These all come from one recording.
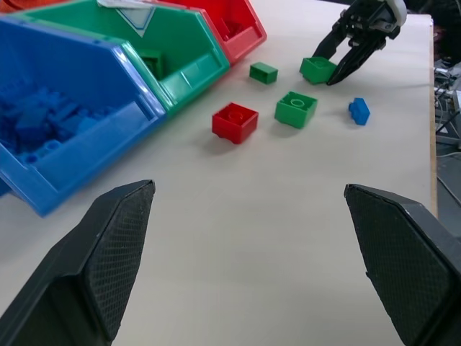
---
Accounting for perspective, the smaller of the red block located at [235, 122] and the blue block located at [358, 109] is the blue block.
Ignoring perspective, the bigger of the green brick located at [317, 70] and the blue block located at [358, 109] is the green brick.
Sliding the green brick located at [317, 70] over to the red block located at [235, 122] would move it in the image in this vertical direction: down.
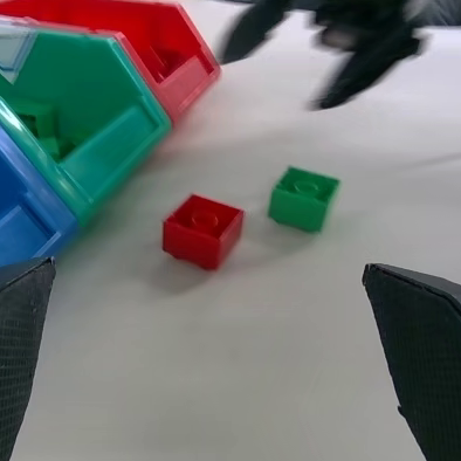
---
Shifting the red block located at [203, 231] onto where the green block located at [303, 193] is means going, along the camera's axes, 5.5cm right, 2.1cm up and 2.6cm forward.
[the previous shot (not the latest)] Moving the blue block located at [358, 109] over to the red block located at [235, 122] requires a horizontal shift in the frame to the left.
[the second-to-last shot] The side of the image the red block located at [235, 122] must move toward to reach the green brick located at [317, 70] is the right.
